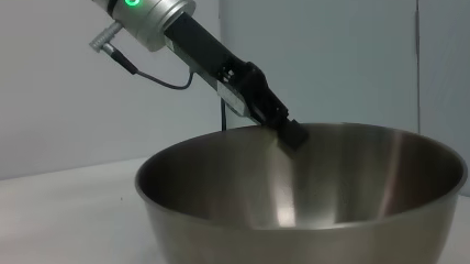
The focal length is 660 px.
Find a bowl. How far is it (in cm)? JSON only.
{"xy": [321, 238], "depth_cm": 34.8}
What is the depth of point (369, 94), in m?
0.799
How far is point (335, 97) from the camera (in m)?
0.846
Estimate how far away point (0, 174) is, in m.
0.836
